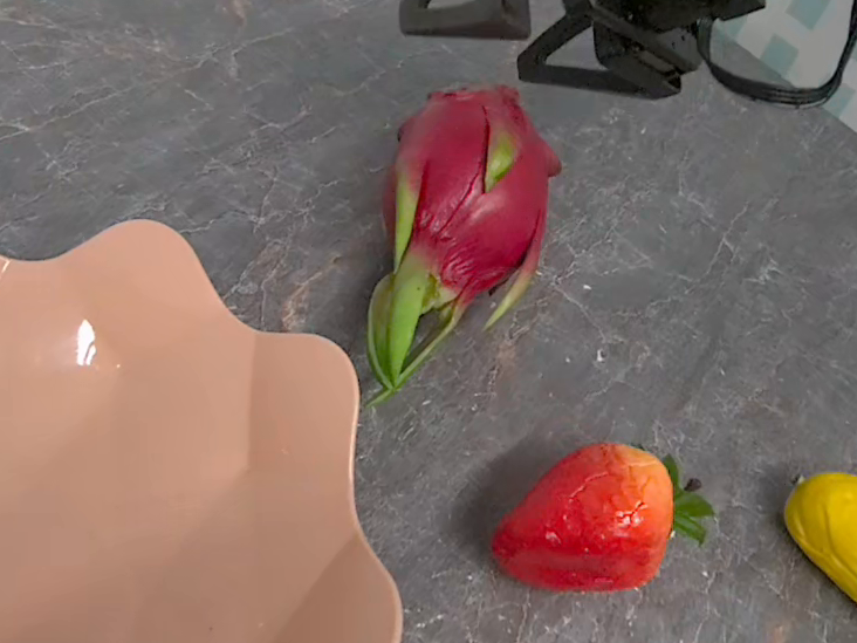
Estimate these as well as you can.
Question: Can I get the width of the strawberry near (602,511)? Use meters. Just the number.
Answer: 0.075

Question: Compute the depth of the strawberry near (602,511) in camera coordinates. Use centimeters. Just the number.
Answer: 30.1

